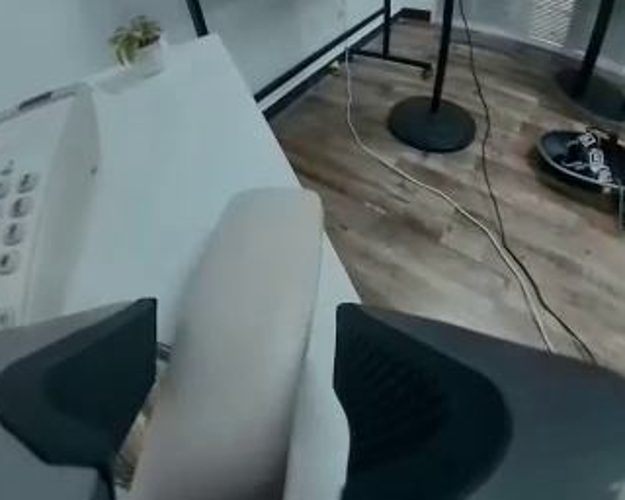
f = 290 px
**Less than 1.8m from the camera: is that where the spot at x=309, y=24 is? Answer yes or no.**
Yes.

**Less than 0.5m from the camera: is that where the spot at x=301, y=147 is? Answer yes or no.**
No.

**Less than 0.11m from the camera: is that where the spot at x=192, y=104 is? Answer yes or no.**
No.

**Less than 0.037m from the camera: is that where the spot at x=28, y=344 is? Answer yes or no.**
No.

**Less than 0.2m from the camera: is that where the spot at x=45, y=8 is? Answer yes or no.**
No.

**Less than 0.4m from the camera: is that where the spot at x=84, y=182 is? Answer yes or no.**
Yes.

